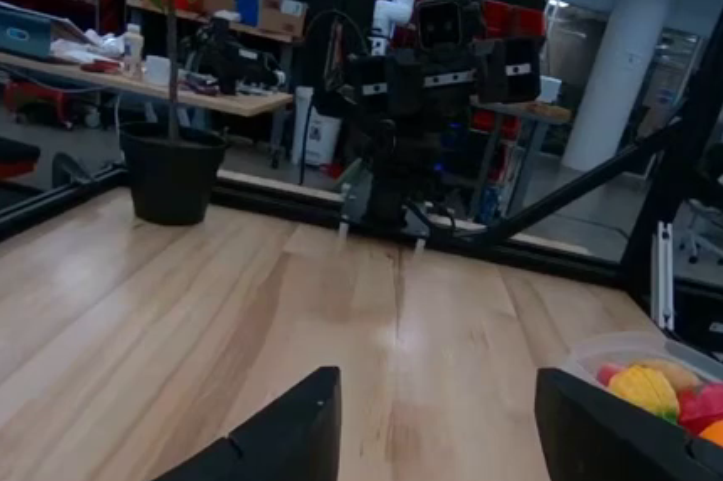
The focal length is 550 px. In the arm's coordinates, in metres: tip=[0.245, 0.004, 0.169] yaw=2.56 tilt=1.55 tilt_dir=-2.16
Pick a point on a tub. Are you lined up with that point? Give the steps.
Tub: at (685, 409)
Going straight down, the gripper lands: below the image
Gap right in the image ≈ 0.257 m
Gap up in the image ≈ 0.277 m
Image right, in the arm's axes = (cos(yaw), sin(yaw)) = (cos(2.56), sin(2.56)) = (-0.836, 0.549)
Image up, in the arm's axes = (-sin(yaw), cos(yaw)) = (-0.549, -0.836)
Move = gap right × image right + gap up × image up = 0.257 × (-0.836, 0.549) + 0.277 × (-0.549, -0.836) = (-0.367, -0.090) m
Goal = tip + move = (0.245, 0.004) + (-0.367, -0.090) = (-0.122, -0.086) m
Length of the move = √((-0.367)² + (-0.090)²) = 0.378 m
Lined up (within 0.02 m)? 0.378 ≥ 0.02, so no
